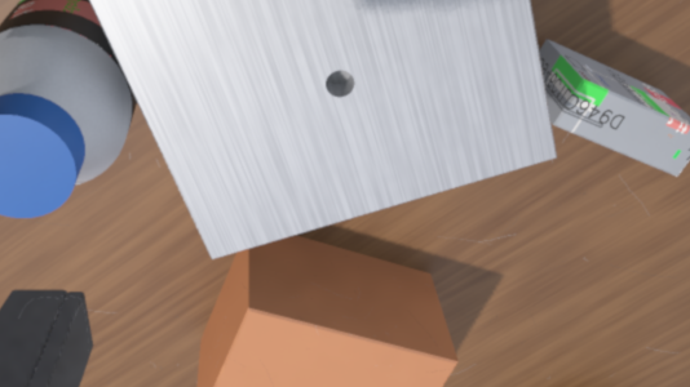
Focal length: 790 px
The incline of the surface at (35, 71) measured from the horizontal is 61 deg.
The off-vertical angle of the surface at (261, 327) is 90 deg.
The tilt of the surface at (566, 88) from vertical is 0 deg.
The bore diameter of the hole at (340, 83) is 8 millimeters.
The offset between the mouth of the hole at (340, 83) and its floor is 9 millimeters.
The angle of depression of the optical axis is 58 deg.
